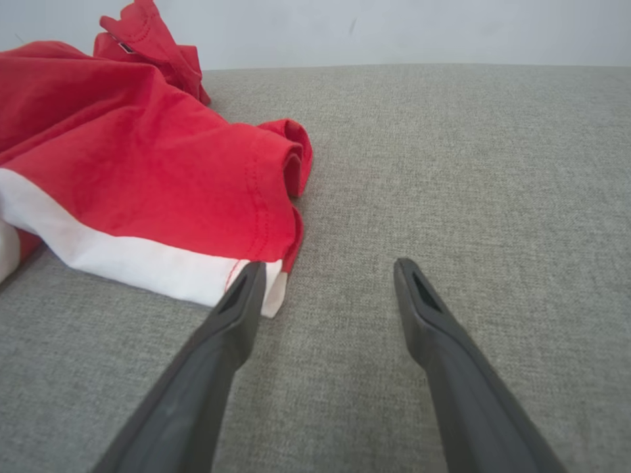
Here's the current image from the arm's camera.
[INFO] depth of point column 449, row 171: 6.2 in.
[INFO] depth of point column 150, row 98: 6.6 in.
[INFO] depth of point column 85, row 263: 5.3 in.
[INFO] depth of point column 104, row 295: 5.3 in.
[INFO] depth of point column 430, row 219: 5.4 in.
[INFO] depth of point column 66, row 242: 5.3 in.
